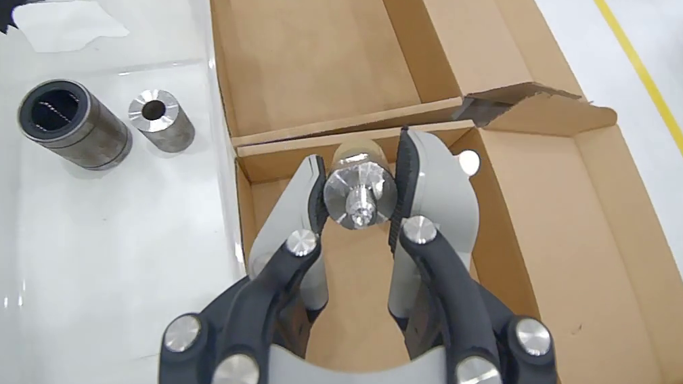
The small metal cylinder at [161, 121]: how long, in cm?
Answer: around 5.8 cm
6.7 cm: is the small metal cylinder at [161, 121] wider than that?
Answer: nope
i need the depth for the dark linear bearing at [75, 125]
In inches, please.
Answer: around 8.8 in
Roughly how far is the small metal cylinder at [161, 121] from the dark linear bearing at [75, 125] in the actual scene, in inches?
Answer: around 2.2 in
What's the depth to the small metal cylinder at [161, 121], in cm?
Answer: around 25.7 cm
